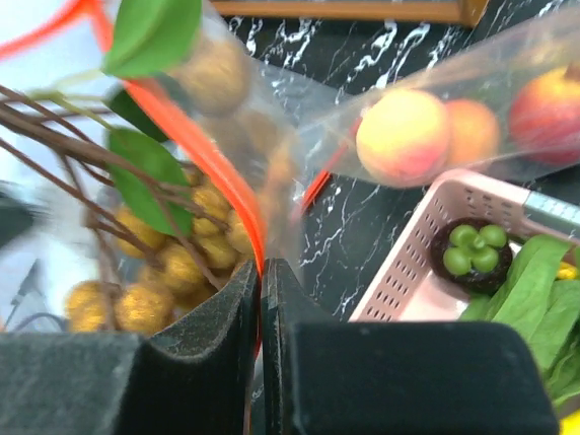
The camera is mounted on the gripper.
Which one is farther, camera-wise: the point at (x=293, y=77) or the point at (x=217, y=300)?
I'd go with the point at (x=293, y=77).

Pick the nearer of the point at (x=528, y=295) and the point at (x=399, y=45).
The point at (x=528, y=295), I think.

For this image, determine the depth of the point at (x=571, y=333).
Its depth is about 11.0 inches.

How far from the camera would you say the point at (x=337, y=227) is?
Around 17.4 inches.

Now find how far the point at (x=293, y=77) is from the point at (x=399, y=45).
About 5.7 inches, straight-line.

